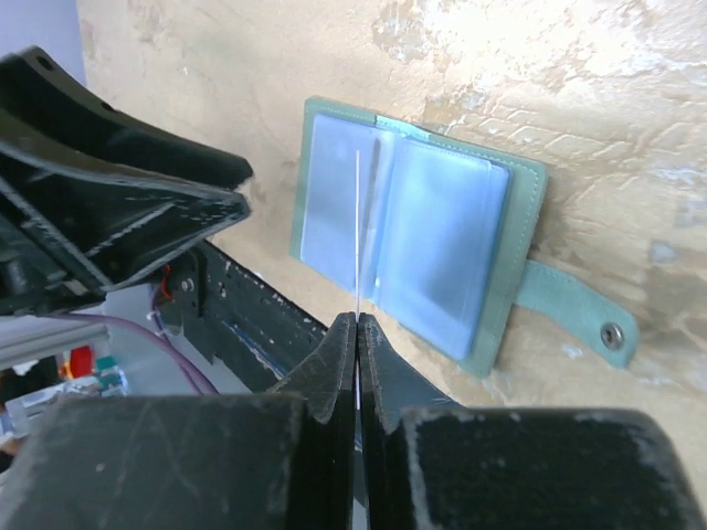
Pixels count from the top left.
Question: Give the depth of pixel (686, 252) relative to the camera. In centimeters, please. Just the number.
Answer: 14.7

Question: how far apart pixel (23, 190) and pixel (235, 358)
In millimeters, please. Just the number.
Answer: 247

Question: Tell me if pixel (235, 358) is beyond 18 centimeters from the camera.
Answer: Yes

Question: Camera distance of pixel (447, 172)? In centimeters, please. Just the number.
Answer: 18.7

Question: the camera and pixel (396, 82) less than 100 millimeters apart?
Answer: No

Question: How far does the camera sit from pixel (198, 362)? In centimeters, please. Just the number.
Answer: 46.8

